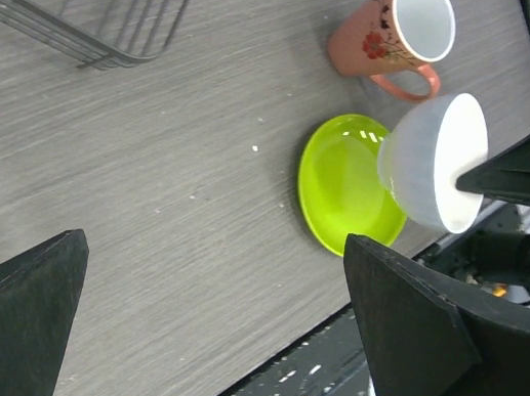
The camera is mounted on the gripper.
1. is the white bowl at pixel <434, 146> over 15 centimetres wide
No.
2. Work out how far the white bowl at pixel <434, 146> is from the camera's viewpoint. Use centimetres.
33.9 centimetres.
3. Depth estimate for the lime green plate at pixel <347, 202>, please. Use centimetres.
47.1 centimetres.
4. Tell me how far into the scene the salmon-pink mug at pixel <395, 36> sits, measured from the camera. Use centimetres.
38.3 centimetres.
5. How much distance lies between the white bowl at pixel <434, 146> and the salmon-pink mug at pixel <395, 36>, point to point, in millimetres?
110 millimetres.
